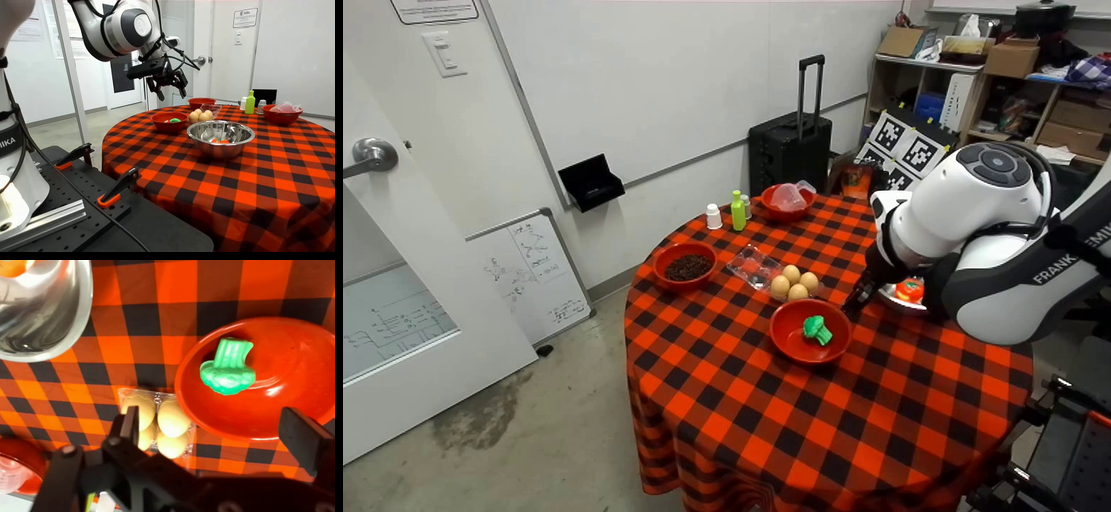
**Depth of the stalk @ [232, 352] from the viewer? (Unit: meters) Format: JSON**
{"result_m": 0.26}

**Depth of the point at [141, 383] from the viewer? (Unit: meters) Format: JSON**
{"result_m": 0.35}

**Depth of the broccoli toy @ [227, 367] from the viewer? (Unit: meters) Format: JSON**
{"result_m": 0.26}

**Depth of the red bowl @ [305, 400] from the viewer? (Unit: meters) Format: JSON**
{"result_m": 0.28}

**Depth of the point at [161, 364] from the viewer? (Unit: meters) Format: JSON**
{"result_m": 0.32}

**Depth of the point at [320, 399] from the viewer? (Unit: meters) Format: JSON**
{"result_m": 0.26}

